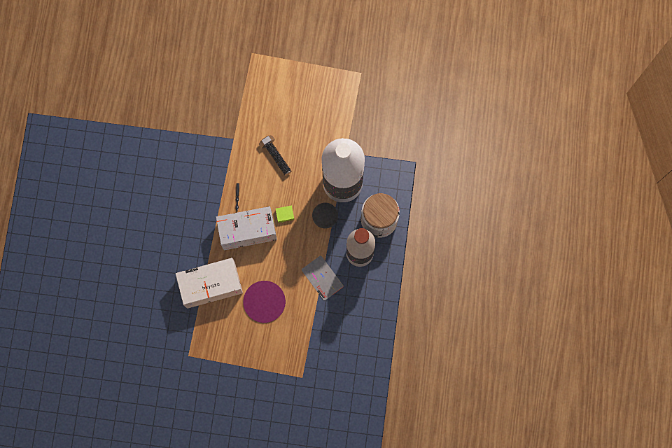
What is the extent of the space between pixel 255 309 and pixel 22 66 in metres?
1.36

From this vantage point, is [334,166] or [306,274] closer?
[334,166]

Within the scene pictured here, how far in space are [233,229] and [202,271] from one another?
111mm

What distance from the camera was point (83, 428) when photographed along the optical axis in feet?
9.17

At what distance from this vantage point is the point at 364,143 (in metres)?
3.74

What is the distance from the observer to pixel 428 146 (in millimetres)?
3733

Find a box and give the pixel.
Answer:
(208,283)

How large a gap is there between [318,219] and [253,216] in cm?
14.2

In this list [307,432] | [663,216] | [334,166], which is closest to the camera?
[334,166]

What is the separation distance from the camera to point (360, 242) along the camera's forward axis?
2630 millimetres

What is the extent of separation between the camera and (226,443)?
2.79m

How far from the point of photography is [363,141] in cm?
373.6

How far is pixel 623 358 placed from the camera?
3625 mm

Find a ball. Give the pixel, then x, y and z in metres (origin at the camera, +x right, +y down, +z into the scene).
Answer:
(325,215), at (-0.023, -0.019, 2.817)

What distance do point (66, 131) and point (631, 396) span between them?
1.72 meters

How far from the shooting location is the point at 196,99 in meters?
3.76

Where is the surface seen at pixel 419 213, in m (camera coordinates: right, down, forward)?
(0.237, -0.031, 3.699)

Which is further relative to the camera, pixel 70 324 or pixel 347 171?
pixel 70 324

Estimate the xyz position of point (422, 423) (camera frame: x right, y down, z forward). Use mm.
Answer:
(239, 549, 3595)
